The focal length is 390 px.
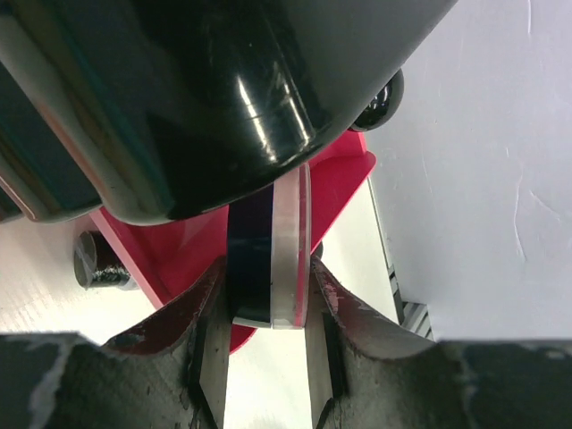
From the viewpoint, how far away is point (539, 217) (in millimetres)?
444

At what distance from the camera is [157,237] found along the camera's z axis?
0.545 ft

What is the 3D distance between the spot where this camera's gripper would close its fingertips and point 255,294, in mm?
30

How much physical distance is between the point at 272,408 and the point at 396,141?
35.3cm

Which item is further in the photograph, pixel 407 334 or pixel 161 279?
pixel 161 279

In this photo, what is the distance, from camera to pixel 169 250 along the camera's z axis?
0.173m

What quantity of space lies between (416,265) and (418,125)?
20.6 cm

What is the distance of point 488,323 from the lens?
1.762 feet

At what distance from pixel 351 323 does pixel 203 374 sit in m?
0.033

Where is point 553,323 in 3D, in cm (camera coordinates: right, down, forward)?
(33.1, 13.5, 48.4)

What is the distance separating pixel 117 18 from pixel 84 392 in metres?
0.048

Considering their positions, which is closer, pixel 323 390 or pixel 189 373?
pixel 189 373

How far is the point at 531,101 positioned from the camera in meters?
0.401

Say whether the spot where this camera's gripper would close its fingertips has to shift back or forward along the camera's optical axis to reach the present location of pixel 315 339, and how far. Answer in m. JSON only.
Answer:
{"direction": "back", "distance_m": 0.038}

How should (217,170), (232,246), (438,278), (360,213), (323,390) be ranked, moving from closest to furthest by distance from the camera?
(217,170)
(323,390)
(232,246)
(360,213)
(438,278)

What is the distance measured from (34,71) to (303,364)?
34.4 cm

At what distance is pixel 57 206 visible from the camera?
0.347 ft

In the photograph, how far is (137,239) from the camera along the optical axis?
151 millimetres

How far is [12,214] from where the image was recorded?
148 millimetres

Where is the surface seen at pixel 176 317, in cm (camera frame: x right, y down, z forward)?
(-2.5, 2.3, 8.6)

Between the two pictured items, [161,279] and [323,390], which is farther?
[161,279]

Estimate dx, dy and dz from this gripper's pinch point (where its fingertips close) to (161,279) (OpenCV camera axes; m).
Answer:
(-0.047, 0.009, 0.016)

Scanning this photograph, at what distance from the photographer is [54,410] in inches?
1.23

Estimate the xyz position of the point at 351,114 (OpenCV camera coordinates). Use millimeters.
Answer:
(13, -19, 75)

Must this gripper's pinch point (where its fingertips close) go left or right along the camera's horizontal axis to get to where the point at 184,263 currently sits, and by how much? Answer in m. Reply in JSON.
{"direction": "left", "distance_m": 0.040}

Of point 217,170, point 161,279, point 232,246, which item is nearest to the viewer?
point 217,170
